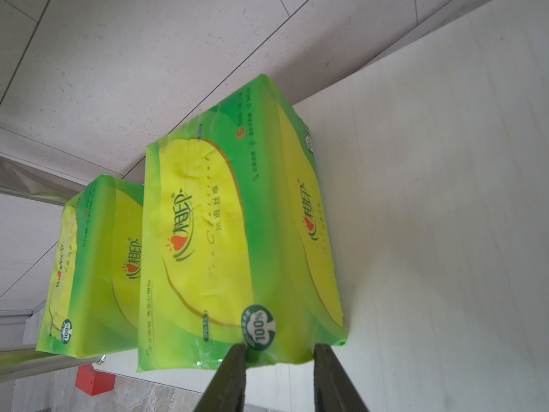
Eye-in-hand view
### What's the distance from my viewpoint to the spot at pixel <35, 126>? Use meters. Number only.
0.254

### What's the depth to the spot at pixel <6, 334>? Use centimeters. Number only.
65.3

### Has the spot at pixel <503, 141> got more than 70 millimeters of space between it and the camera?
Yep.

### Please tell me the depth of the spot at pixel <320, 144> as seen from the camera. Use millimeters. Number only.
170

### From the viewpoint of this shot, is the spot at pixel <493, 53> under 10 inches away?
Yep.

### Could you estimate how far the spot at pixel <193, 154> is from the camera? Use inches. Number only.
5.2

